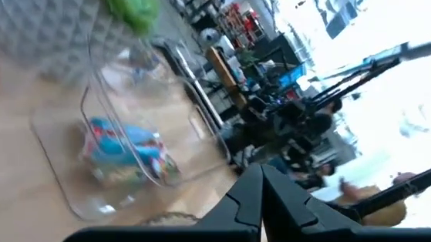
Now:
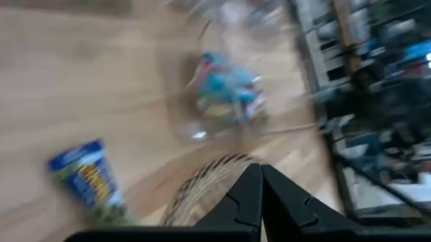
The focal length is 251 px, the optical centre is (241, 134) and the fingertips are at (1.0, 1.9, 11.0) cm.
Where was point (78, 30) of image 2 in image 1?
out of view
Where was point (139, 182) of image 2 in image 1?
out of view
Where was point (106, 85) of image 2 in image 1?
out of view
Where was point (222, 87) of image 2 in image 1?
[119, 149]
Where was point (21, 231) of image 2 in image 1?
out of view
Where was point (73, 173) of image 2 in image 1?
out of view
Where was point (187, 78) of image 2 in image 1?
[77, 150]
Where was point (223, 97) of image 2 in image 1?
[124, 159]
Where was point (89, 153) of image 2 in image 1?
out of view
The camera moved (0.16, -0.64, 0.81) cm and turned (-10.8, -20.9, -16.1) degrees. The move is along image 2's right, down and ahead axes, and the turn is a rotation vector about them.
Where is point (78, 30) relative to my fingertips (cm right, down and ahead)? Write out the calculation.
Same point in image 1: out of view, so can't triangulate
Estimated depth ≈ 23.4 cm
Right of the camera ≈ -15.4 cm
Down from the camera ≈ -9.8 cm
From the fingertips = (right, down, depth) - fingertips = (-15.4, -9.8, 23.4) - (1.0, 1.9, 11.0) = (-16.4, -11.7, 12.4) cm
Would the fingertips close on that exact spot? no
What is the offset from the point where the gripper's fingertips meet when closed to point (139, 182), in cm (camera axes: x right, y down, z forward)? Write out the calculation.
Same point in image 1: out of view, so can't triangulate
Estimated depth ≈ 25.3 cm
Right of the camera = (x - centre x) · depth / focal length = (139 - 241) · 25.3 / 251 = -10.3 cm
Down from the camera = (y - centre y) · depth / focal length = (182 - 134) · 25.3 / 251 = 4.8 cm
From the fingertips = (right, down, depth) - fingertips = (-10.3, 4.8, 25.3) - (1.0, 1.9, 11.0) = (-11.3, 2.9, 14.3) cm
Would the fingertips close on that exact spot? no
